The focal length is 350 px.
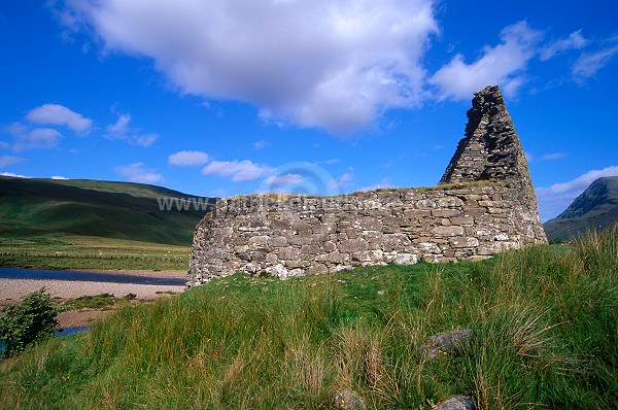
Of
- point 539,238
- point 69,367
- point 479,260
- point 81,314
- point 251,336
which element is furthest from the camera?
point 81,314

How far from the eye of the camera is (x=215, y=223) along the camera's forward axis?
14391 millimetres

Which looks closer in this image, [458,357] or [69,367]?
[458,357]

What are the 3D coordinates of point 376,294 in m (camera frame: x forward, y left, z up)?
(7.96, -1.52, -2.01)

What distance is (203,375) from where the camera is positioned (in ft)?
15.0

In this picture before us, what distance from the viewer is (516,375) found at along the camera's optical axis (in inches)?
142

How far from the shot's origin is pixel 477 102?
15406mm

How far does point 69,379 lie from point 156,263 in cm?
6169

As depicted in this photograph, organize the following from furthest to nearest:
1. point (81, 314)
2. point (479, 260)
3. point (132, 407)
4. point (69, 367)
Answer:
1. point (81, 314)
2. point (479, 260)
3. point (69, 367)
4. point (132, 407)

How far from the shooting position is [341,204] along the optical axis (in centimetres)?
1269

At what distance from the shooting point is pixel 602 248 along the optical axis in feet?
20.9

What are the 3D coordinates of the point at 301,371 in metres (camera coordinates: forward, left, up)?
(4.04, 0.09, -1.90)

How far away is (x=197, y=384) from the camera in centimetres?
451

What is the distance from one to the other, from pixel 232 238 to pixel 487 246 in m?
9.10

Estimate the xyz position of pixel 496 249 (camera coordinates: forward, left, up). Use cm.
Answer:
(1135, -604, -144)

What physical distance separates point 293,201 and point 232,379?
926 cm

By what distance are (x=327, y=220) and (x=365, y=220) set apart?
1.36 metres

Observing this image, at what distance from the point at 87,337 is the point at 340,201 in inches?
329

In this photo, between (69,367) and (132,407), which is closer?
(132,407)

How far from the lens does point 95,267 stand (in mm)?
54438

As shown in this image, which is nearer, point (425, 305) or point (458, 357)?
point (458, 357)

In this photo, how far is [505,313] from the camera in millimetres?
4227

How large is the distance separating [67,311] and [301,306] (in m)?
23.5
